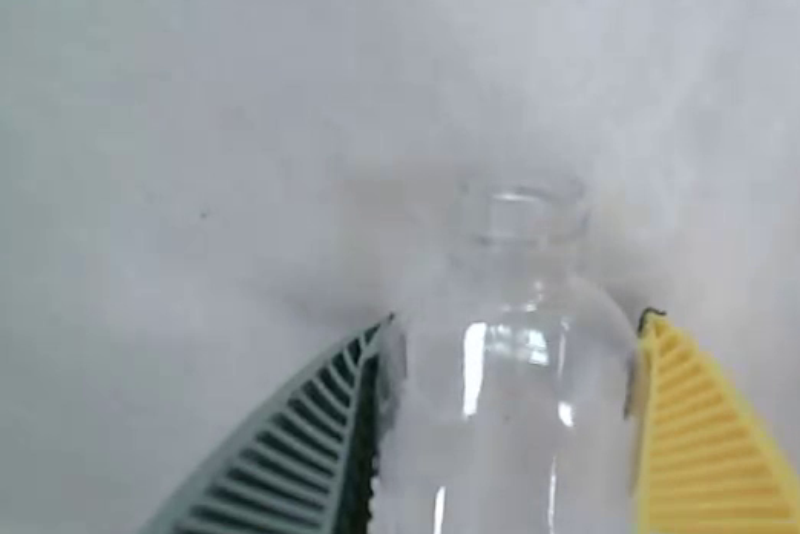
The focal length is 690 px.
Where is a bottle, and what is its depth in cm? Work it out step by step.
Position in the image: (511, 427)
Edges: (380, 383), (628, 396)
Size in the image = √((628 - 380)² + (396 - 383)²) = 248 px
True size ≈ 4.6 cm
Depth = focal length · true size / size in the image = 690 · 4.6 / 248 = 12.8 cm
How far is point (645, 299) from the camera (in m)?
0.13
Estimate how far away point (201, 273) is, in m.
0.13
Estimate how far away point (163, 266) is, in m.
0.13
